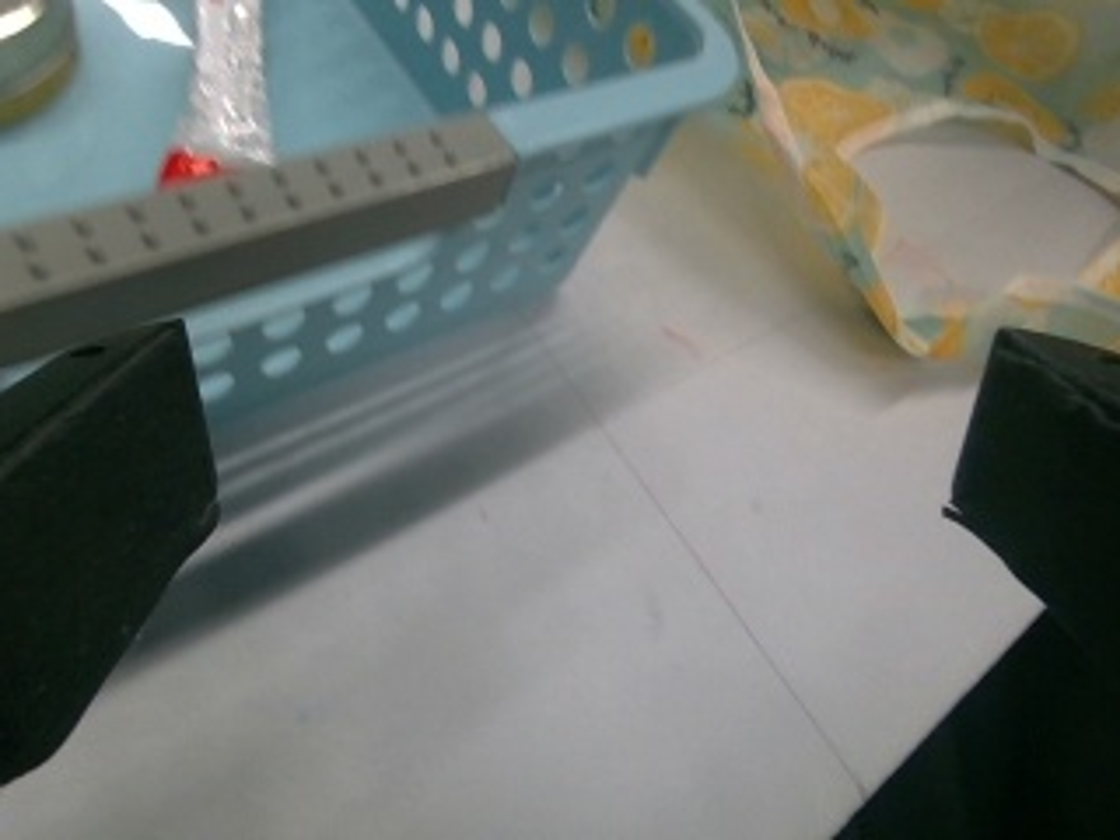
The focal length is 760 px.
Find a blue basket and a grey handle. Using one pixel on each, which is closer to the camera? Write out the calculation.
Blue basket: at (631, 106), depth ~ 13.8 cm
Grey handle: at (218, 225), depth ~ 9.9 cm
Compare the depths: 9.9 < 13.8
Answer: grey handle
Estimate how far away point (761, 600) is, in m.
0.192
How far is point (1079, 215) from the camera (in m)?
0.315
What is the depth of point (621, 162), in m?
0.171
